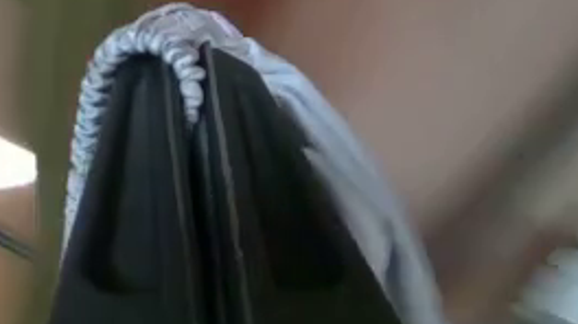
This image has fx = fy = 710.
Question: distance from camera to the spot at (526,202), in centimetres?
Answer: 74.8

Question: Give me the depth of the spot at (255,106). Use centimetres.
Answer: 10.3

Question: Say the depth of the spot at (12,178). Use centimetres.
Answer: 88.1

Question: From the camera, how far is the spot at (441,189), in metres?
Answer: 0.778

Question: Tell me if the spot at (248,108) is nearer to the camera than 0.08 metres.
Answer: no

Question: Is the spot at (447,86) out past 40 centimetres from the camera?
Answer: yes

